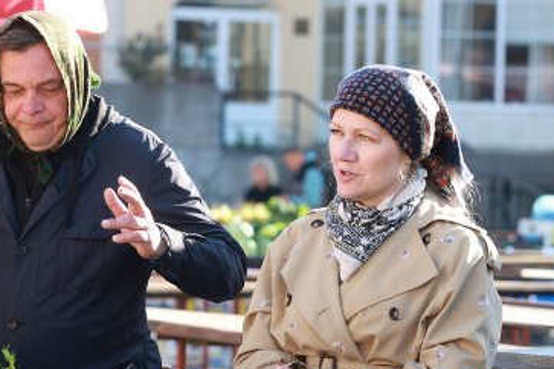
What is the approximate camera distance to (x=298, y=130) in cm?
2877

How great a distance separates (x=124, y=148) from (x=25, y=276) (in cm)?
46

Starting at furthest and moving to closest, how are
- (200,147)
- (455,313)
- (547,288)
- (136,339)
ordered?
(200,147) > (547,288) > (136,339) > (455,313)

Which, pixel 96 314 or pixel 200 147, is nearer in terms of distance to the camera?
pixel 96 314

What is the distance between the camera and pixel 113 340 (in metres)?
4.78

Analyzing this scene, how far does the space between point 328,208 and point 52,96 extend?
0.87 metres

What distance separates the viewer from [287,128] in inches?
1147

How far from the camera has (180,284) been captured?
14.9 feet

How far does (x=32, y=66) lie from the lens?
4593 mm

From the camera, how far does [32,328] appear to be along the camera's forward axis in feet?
15.4

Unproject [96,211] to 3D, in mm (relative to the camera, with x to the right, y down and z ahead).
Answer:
(-487, 72, 4711)

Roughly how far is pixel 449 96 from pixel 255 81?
332 cm

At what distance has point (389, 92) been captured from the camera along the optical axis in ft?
13.4

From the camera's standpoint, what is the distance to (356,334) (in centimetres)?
413

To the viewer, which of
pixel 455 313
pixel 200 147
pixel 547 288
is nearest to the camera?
pixel 455 313

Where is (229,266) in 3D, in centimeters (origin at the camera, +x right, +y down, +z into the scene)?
(-13, 22, 472)

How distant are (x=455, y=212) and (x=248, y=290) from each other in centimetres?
535

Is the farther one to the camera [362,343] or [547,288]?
[547,288]

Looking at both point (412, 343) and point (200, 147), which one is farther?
point (200, 147)

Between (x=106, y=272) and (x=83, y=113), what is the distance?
440 millimetres

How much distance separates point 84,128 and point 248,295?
5031 mm

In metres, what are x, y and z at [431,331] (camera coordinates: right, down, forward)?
(0.35, 0.34, 4.04)

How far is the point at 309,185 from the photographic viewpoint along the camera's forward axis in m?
20.7
